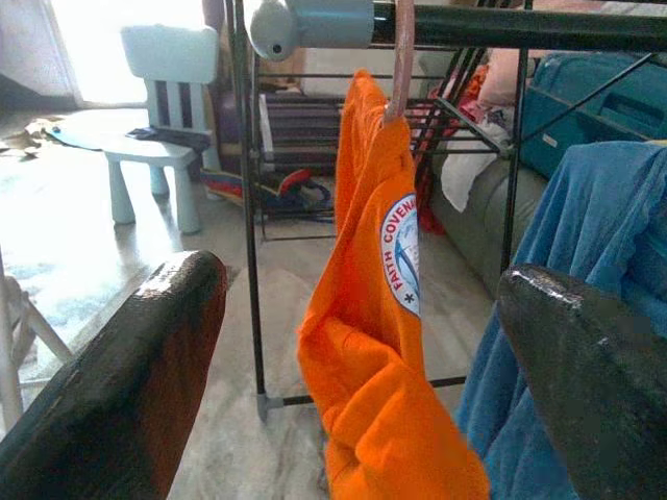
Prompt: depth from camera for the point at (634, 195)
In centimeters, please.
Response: Somewhere near 36.0 centimeters.

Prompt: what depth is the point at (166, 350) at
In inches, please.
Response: About 2.6 inches from the camera.

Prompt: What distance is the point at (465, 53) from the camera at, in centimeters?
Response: Roughly 109.6 centimeters from the viewpoint.

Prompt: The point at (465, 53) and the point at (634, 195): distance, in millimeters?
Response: My estimate is 868 millimeters.

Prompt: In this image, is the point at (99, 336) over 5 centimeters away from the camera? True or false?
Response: True

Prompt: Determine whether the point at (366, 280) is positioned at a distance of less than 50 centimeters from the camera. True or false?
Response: True

